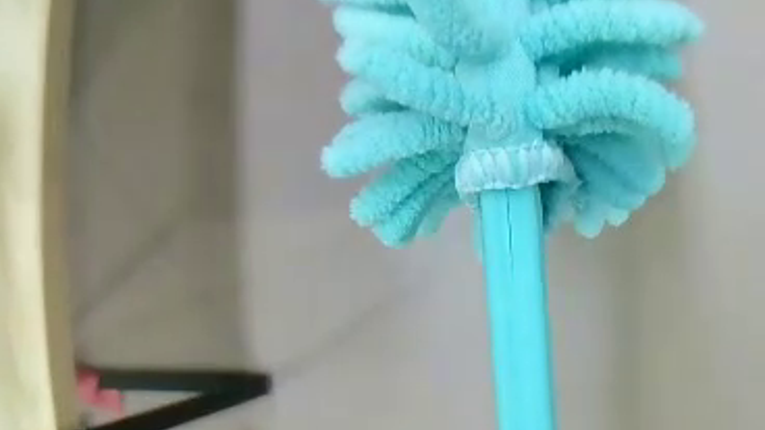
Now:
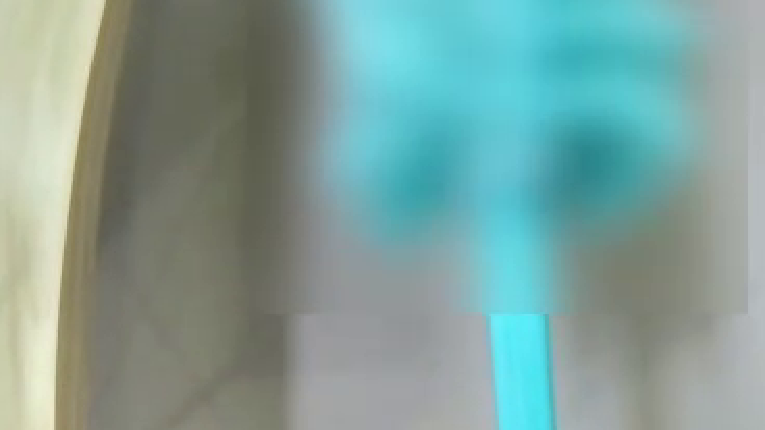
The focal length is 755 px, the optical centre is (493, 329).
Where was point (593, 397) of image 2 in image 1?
hidden
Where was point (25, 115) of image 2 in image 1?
out of view
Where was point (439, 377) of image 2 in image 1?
hidden
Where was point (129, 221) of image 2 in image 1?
[83, 79]
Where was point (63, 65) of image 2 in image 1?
out of view
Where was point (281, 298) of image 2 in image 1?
[231, 146]
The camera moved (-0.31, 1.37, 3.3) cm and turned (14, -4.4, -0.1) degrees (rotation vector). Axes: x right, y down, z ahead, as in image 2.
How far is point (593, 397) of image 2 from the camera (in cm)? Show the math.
Match in image 1: hidden, so can't triangulate
Estimated depth ≈ 32.2 cm
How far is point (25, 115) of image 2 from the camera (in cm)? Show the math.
Match in image 1: out of view, so can't triangulate
Estimated depth ≈ 23.6 cm
